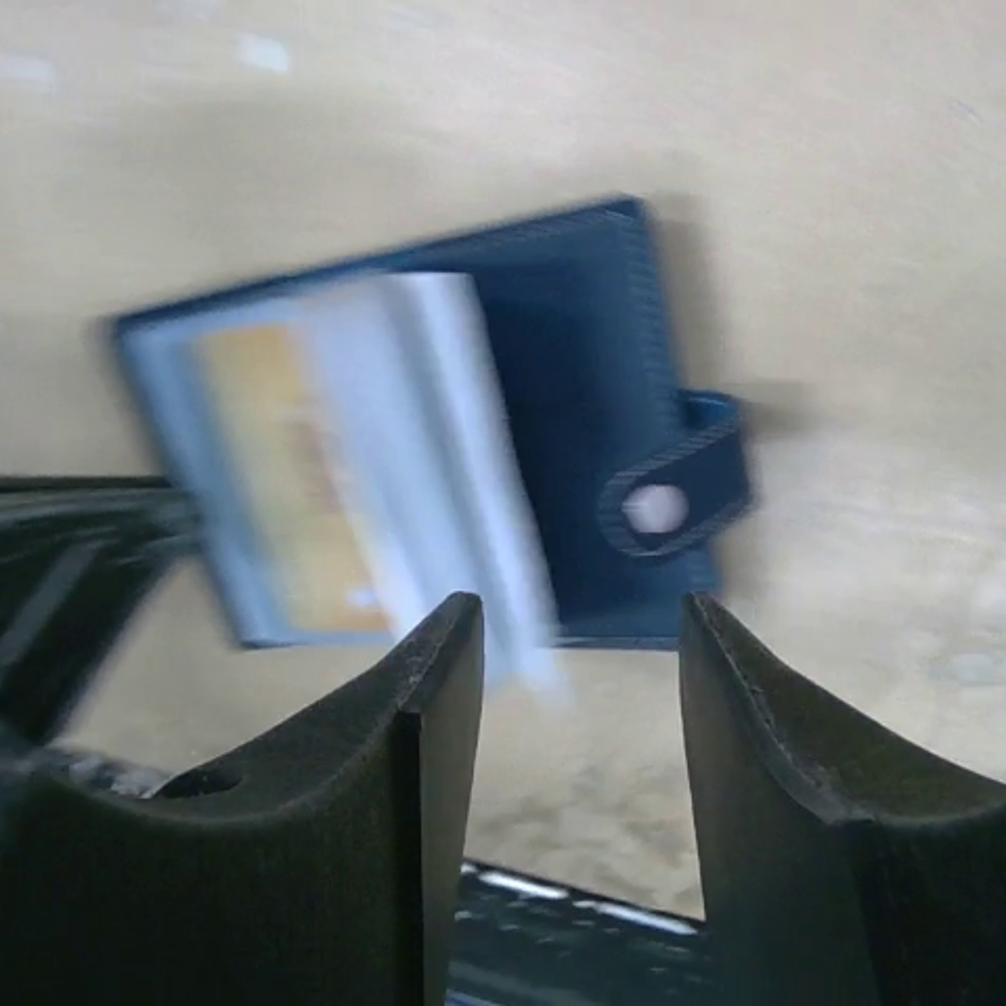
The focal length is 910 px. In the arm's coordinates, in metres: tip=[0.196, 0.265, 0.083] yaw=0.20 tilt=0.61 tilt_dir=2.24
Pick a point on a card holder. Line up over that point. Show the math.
Card holder: pixel (642, 483)
Spot straight below the gripper: (627, 543)
Offset right in the picture ≈ 0.002 m
Offset up in the picture ≈ 0.012 m
Picture right, in the arm's axes = (cos(yaw), sin(yaw)) = (cos(0.20), sin(0.20)) = (0.980, 0.199)
Picture up, in the arm's axes = (-sin(yaw), cos(yaw)) = (-0.199, 0.980)
Move = offset right × picture right + offset up × picture up = 0.002 × (0.980, 0.199) + 0.012 × (-0.199, 0.980) = (0.000, 0.012) m
New position = tip + move = (0.196, 0.265) + (0.000, 0.012) = (0.196, 0.277) m
Length of the move = √(0.000² + 0.012²) = 0.012 m
Lined up before the move (within 0.02 m)? 0.012 < 0.02, so yes
